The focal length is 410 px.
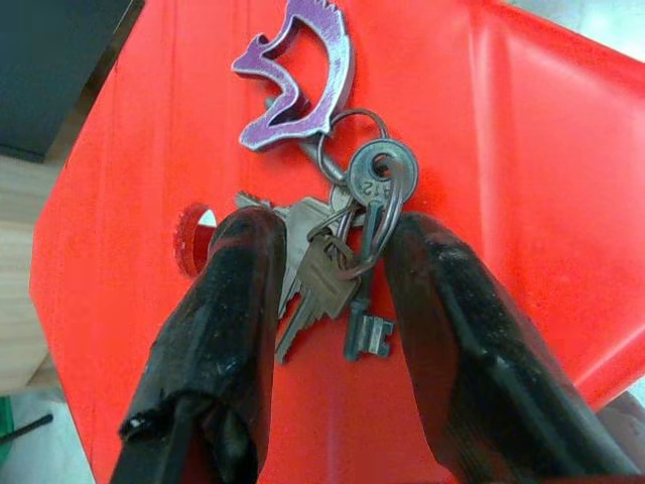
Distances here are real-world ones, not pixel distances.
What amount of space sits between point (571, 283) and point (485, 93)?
52mm

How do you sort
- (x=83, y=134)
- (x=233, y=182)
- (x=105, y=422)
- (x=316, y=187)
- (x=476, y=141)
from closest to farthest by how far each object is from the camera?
(x=476, y=141) → (x=316, y=187) → (x=233, y=182) → (x=105, y=422) → (x=83, y=134)

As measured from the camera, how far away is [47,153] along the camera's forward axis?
30.92 inches

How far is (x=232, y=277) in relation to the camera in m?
0.065

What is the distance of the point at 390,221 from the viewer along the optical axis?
101 millimetres

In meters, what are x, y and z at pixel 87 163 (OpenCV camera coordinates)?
(-0.134, -0.041, 0.234)

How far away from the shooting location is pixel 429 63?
0.114 metres

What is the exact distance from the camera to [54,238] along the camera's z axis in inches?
9.88

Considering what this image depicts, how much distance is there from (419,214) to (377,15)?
2.80 inches

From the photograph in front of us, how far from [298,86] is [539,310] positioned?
0.101 metres

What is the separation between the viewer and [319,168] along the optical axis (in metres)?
0.124

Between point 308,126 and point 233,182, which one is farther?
point 233,182

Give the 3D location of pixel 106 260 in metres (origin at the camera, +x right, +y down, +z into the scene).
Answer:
(-0.111, 0.014, 0.212)

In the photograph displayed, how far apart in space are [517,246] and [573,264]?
0.012 metres

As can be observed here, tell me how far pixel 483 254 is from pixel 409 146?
0.036 meters

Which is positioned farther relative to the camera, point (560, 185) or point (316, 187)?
point (316, 187)

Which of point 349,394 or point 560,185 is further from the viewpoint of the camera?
point 349,394

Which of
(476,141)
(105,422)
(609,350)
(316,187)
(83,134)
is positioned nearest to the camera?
(609,350)

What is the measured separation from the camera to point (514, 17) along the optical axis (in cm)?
10.3

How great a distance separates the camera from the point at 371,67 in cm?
12.6

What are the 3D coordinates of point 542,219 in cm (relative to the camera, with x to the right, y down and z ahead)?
(5.2, -0.3, 9.1)

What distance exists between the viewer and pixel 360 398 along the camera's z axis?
0.370 ft

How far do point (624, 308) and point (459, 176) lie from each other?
46mm
